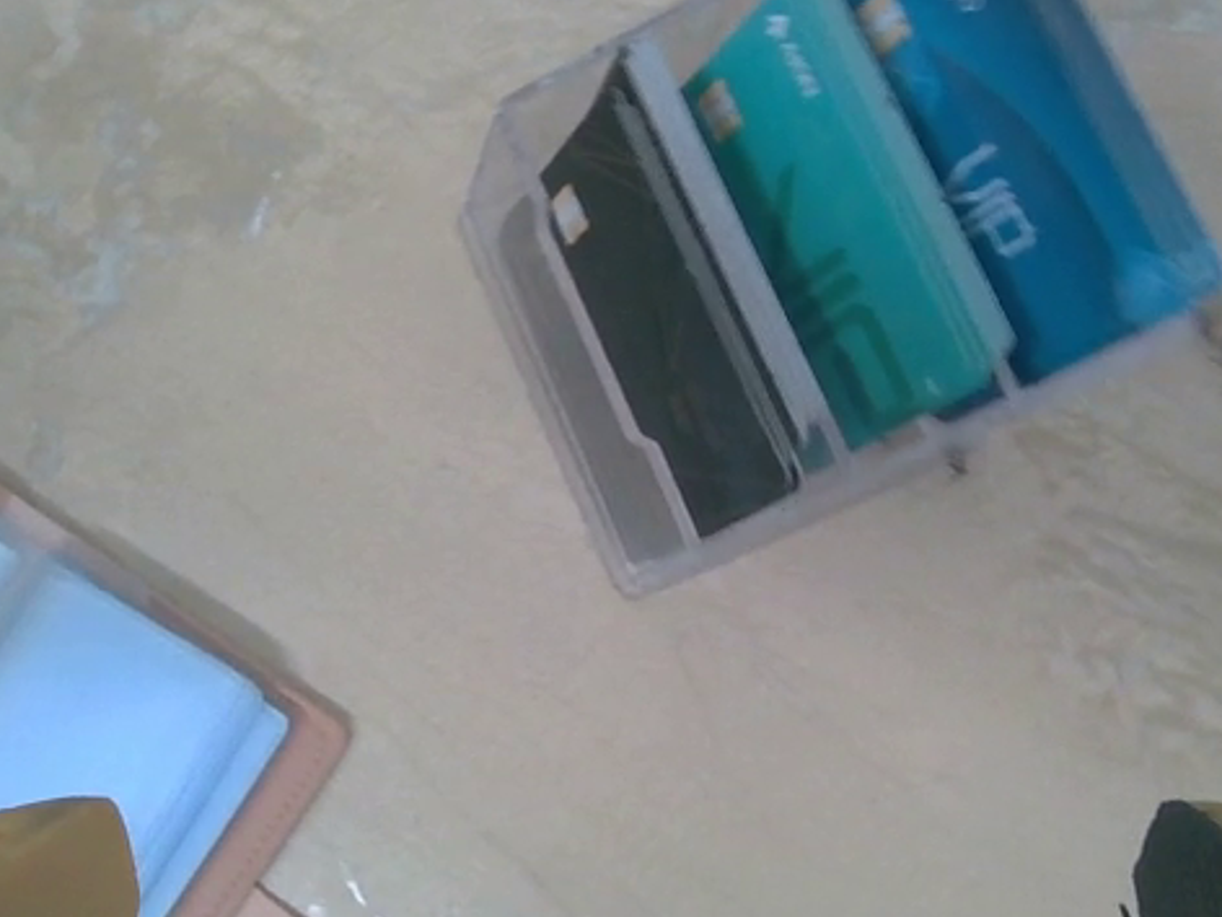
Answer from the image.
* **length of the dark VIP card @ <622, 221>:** 8.7 cm
